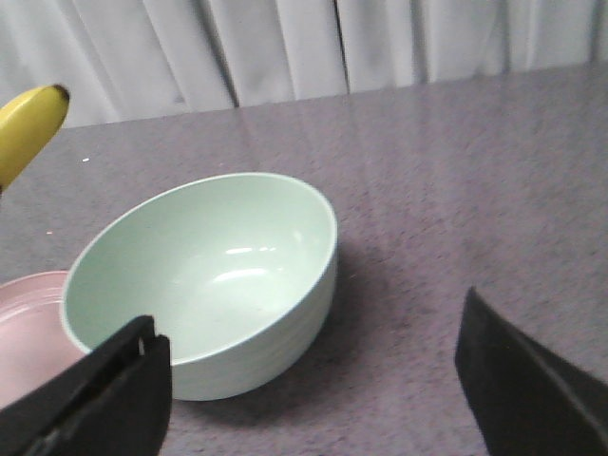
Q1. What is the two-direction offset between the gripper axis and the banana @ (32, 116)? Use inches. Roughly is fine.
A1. You'd move 7in left and 1in up.

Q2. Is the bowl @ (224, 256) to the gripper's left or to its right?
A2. The answer is left.

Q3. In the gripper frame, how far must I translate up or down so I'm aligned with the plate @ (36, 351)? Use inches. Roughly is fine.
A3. You'd move 7in down.

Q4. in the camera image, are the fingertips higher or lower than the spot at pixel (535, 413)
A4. The fingertips are higher in the camera image.

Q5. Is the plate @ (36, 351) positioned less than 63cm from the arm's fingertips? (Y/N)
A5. Y

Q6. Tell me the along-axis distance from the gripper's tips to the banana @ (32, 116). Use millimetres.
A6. The banana @ (32, 116) is 219mm ahead.

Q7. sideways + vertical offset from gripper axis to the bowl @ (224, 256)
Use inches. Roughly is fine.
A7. Shift 3in left and 5in down.

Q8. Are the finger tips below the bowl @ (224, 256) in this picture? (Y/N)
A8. Y.

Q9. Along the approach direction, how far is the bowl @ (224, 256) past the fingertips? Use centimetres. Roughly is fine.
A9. The bowl @ (224, 256): 29cm.

